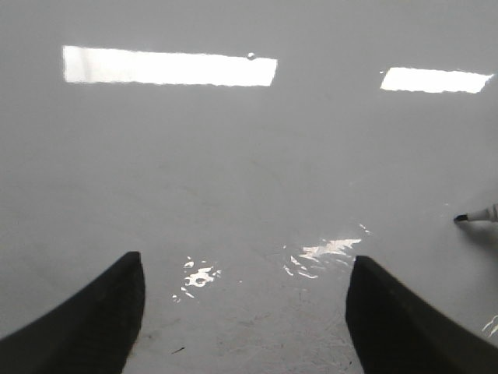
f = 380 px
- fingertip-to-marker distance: 0.262 m
